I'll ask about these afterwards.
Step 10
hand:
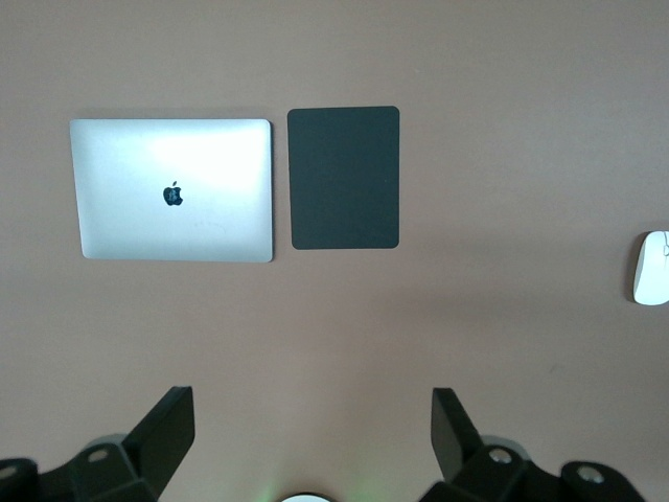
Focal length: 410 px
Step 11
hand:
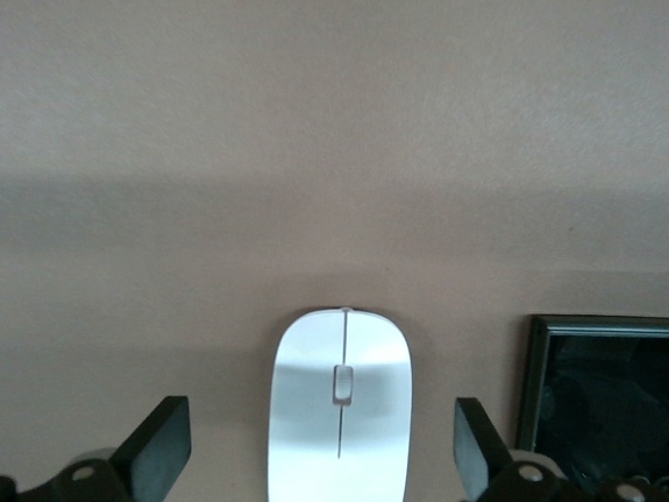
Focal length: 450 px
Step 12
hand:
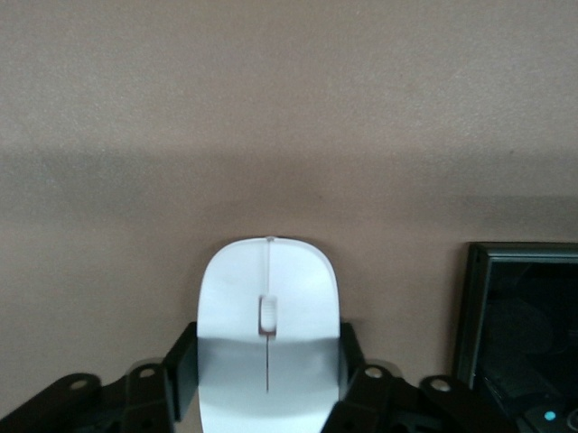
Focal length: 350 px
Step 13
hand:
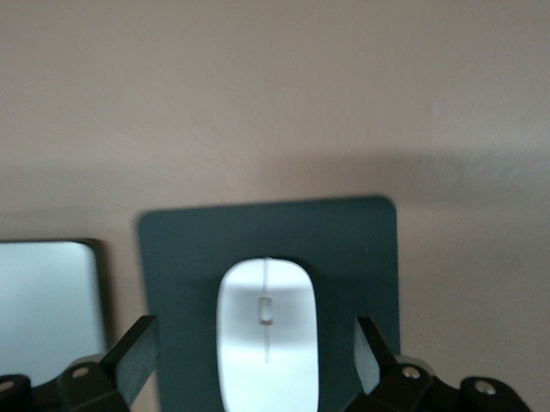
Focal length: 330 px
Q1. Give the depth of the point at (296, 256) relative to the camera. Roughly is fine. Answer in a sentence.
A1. In this image, the depth of the point at (296, 256) is roughly 204 mm.

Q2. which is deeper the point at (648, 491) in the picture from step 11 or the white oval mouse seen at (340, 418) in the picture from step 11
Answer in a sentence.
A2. For the point at (648, 491) in the picture from step 11 versus the white oval mouse seen at (340, 418) in the picture from step 11, the deeper object is the white oval mouse seen at (340, 418) in the picture from step 11.

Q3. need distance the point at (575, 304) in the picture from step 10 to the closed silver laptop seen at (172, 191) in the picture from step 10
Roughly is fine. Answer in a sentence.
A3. As the crow flies, the point at (575, 304) in the picture from step 10 to the closed silver laptop seen at (172, 191) in the picture from step 10 is 647 mm.

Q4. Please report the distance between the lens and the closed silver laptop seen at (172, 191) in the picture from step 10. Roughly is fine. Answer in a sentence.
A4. In camera coordinates, the closed silver laptop seen at (172, 191) in the picture from step 10 has a depth of 612 mm.

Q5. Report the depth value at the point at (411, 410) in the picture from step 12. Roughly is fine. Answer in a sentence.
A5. The depth of the point at (411, 410) in the picture from step 12 is 104 mm.

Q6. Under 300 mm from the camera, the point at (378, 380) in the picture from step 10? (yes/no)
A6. No

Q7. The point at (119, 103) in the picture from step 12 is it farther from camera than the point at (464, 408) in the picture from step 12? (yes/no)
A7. Yes

